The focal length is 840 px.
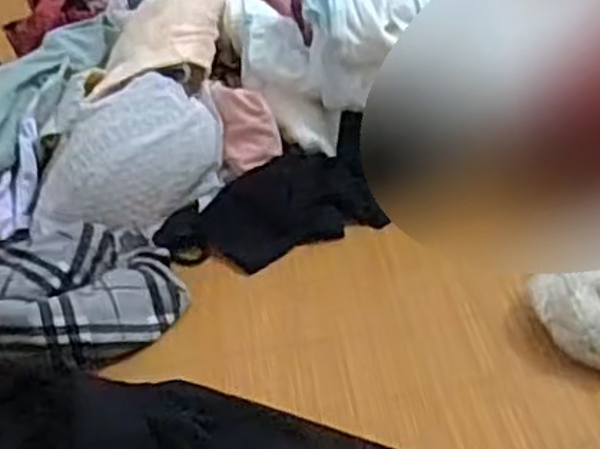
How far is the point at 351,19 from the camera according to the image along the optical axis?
73.0 cm

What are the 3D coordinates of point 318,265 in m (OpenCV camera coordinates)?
(0.015, 0.034, 0.690)

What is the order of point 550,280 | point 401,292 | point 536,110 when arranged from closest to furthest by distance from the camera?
1. point 550,280
2. point 401,292
3. point 536,110

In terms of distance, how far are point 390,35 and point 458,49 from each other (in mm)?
65

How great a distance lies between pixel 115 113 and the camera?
683 mm

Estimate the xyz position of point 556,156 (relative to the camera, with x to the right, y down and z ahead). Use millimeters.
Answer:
(223, -59, 726)

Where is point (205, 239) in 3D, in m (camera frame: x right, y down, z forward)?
(-0.081, 0.013, 0.727)

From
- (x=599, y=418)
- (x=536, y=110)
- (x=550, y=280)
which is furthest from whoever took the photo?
(x=536, y=110)

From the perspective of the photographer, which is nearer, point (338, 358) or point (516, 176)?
point (338, 358)

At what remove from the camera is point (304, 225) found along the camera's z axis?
0.727 m

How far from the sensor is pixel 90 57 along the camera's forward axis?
0.778 m

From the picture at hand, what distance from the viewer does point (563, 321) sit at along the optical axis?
56.1 cm

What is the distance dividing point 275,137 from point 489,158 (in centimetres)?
19.2

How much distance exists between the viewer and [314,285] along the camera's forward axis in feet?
2.196

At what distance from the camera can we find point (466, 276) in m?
0.659

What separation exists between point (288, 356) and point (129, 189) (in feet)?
0.624

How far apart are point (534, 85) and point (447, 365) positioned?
27.7 cm

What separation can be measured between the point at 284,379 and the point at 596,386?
211 mm

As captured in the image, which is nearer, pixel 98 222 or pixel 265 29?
pixel 98 222

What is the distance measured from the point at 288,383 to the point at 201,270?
0.148 metres

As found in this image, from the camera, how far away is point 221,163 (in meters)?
0.745

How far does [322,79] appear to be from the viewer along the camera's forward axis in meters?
0.752
